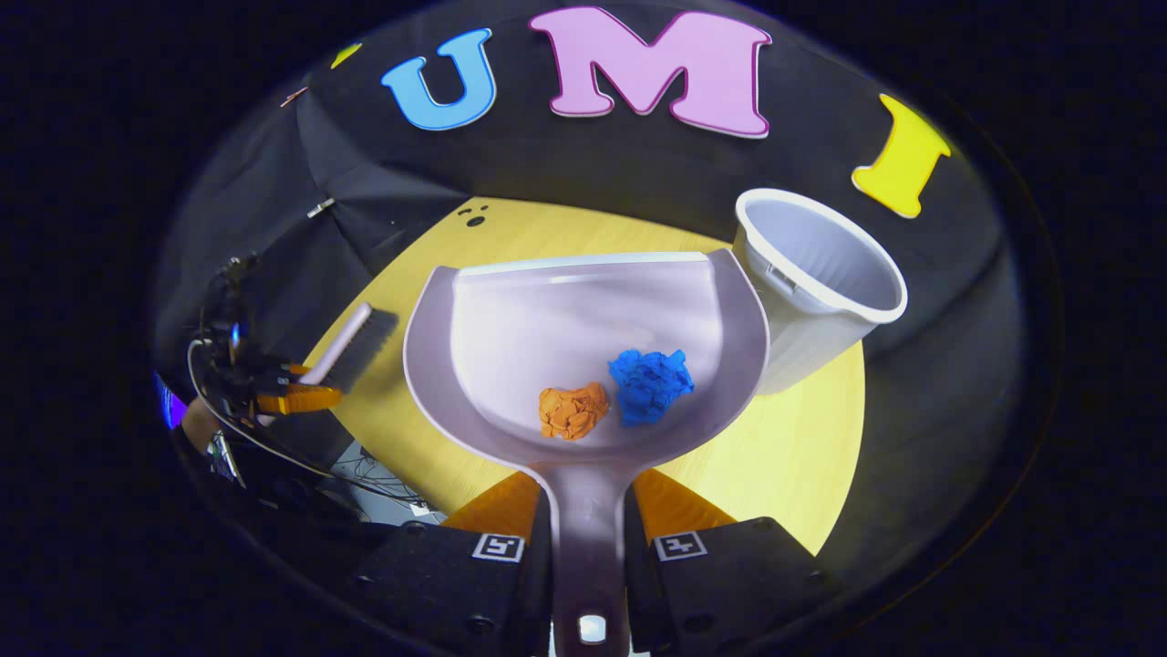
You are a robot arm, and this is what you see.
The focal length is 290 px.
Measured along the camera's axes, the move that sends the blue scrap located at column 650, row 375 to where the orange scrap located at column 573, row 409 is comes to 4.0 centimetres left, 1.9 centimetres down and 0.4 centimetres back.
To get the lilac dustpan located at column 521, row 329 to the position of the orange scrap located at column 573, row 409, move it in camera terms 3.0 centimetres right, 4.6 centimetres down and 1.8 centimetres back.
